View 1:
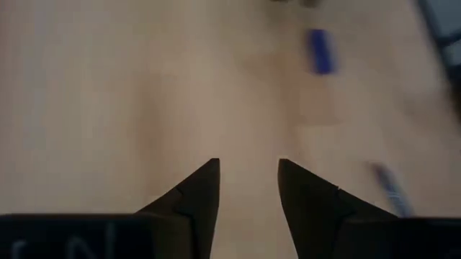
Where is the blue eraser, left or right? right
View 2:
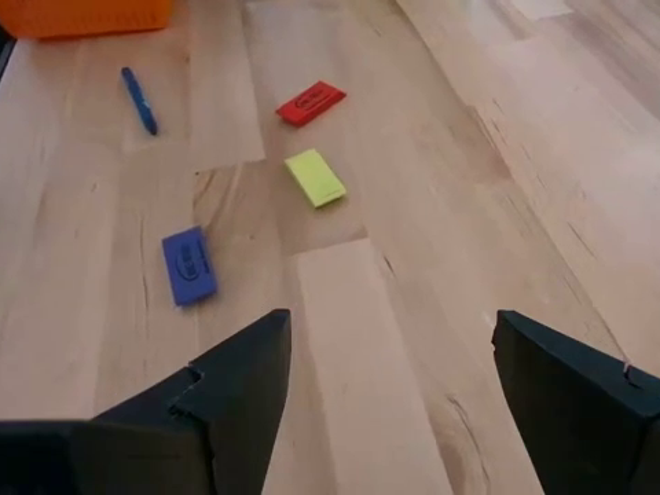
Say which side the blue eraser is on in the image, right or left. left
